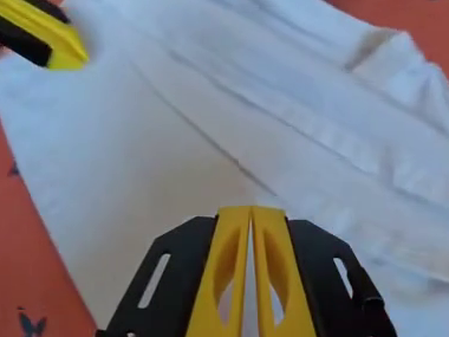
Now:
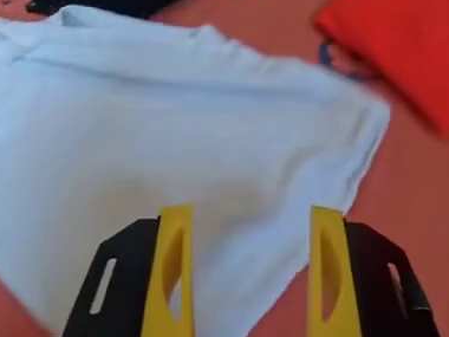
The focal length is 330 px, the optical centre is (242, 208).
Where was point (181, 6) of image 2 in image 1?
out of view
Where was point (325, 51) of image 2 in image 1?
out of view
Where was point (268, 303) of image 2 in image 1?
out of view
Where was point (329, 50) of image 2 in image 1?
out of view
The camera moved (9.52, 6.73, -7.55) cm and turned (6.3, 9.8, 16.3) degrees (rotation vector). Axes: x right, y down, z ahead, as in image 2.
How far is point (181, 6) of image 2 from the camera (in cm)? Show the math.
In image 1: out of view, so can't triangulate
Estimated depth ≈ 46.1 cm
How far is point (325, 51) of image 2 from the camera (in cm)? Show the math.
In image 1: out of view, so can't triangulate
Estimated depth ≈ 38.4 cm
